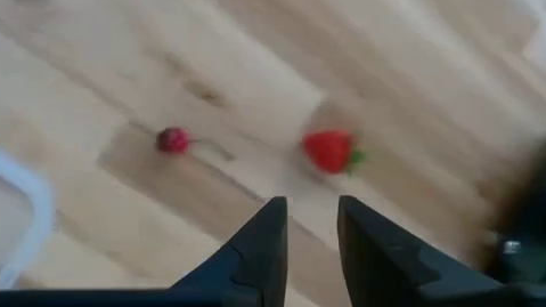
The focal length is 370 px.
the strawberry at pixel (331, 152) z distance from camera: 0.26 m
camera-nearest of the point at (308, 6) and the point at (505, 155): the point at (308, 6)
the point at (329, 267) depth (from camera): 0.29 m
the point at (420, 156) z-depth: 0.30 m
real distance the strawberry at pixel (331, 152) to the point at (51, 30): 0.20 m
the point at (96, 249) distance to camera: 0.26 m
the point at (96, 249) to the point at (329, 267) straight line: 0.17 m
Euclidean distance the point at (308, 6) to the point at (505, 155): 0.21 m
